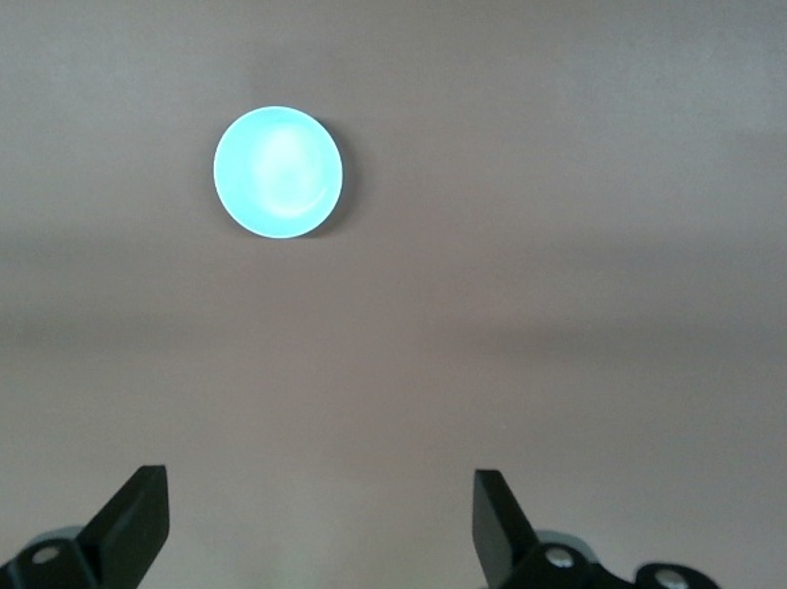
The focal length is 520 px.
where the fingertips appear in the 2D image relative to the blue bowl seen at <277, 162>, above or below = below
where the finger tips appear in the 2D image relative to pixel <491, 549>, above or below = above
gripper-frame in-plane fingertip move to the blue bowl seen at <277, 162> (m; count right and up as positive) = [-0.068, 0.146]
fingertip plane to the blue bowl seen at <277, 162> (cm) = 37.6
